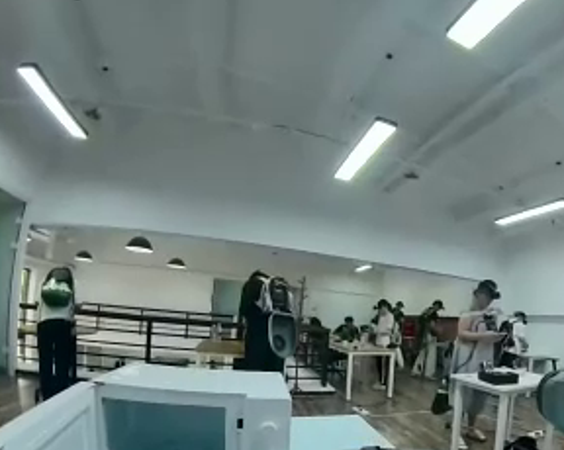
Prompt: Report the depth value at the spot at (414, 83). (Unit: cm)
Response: 286.1 centimetres

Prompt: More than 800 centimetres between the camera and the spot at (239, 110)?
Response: no

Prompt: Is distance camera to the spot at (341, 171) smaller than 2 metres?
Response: no

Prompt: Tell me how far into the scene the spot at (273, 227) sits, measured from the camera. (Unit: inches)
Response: 174.6 inches

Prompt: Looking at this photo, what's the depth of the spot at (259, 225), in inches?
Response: 173.7 inches

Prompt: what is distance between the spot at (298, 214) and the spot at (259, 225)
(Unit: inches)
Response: 23.8 inches

